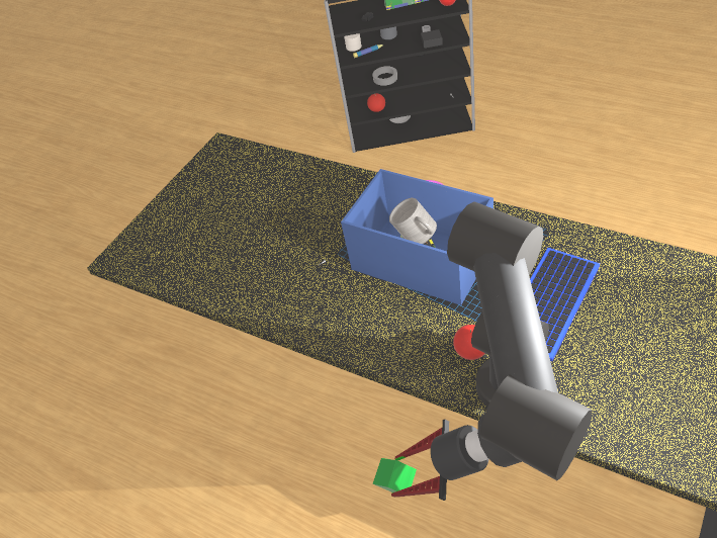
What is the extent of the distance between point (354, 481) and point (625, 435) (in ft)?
3.018

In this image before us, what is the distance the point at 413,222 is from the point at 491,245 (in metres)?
0.586

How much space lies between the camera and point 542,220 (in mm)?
1812

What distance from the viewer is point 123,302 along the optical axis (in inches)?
105.85

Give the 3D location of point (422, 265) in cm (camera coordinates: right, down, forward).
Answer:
(14.7, -0.8, 163.2)

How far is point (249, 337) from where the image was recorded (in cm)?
249.4

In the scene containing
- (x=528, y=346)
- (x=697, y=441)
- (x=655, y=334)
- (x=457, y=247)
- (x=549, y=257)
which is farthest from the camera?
(x=549, y=257)

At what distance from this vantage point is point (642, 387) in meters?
1.461

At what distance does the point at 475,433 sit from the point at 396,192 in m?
0.901

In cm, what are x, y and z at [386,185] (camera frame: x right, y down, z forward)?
(7.2, -21.1, 179.8)

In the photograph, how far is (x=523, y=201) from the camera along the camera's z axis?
2.741 metres

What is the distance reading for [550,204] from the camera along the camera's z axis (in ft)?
8.888

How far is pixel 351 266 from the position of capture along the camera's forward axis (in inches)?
70.25

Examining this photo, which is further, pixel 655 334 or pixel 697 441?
pixel 655 334

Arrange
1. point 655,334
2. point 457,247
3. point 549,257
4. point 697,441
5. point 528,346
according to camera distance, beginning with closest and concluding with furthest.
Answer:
point 528,346 < point 457,247 < point 697,441 < point 655,334 < point 549,257

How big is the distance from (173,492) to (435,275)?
43.64 inches

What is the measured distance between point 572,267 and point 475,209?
673 millimetres

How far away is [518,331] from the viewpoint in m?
0.985

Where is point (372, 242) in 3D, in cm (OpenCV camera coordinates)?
(3.3, -6.3, 166.3)

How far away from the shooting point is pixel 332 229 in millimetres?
1901

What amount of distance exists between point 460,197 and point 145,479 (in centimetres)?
130.9
